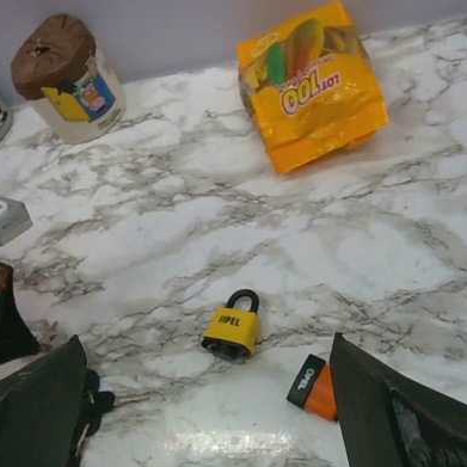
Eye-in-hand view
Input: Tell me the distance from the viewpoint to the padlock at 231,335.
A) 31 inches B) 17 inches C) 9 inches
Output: B) 17 inches
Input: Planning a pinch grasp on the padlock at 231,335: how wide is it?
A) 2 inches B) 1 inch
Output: A) 2 inches
